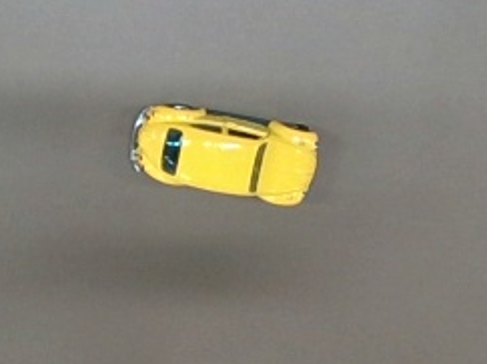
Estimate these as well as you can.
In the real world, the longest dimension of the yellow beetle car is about 10.7 cm.
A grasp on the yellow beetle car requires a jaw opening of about 4.5 cm.
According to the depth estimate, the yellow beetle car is 43.8 cm from the camera.
